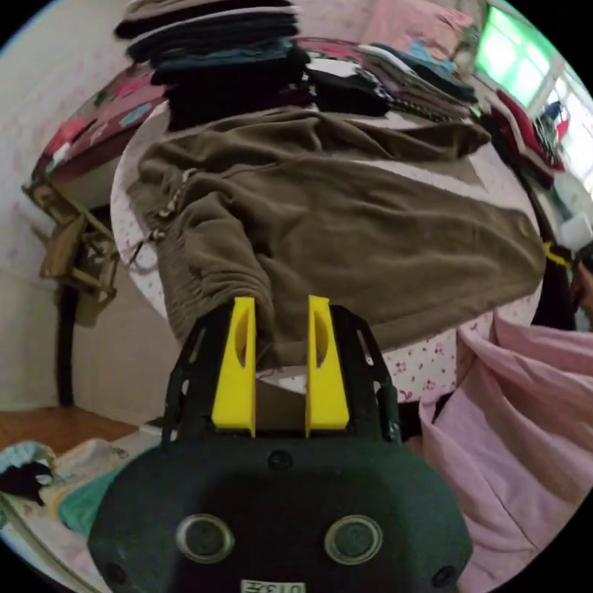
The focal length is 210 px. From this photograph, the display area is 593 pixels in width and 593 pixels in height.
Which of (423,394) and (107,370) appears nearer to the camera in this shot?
(423,394)

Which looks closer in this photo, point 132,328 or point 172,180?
point 172,180

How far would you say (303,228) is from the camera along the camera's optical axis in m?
0.355

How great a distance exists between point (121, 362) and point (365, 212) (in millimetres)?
1840

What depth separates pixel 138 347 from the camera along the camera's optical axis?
124.0 cm

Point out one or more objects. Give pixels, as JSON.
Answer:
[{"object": "chair", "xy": [73, 250]}]

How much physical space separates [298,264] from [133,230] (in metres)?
0.387

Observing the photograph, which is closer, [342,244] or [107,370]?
[342,244]

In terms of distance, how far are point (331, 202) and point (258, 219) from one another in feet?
0.466

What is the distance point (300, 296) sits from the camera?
1.097ft

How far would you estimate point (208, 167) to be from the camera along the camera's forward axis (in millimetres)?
352

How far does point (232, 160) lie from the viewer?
348 millimetres

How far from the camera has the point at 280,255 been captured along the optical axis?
0.346 meters

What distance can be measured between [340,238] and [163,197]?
1.206 ft

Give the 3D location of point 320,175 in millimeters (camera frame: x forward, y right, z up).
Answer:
(366, 49, 237)

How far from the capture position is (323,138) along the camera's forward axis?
40.2 centimetres

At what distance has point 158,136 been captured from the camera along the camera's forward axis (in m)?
0.462

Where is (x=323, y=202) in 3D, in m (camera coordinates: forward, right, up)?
(0.364, 0.053, 0.175)
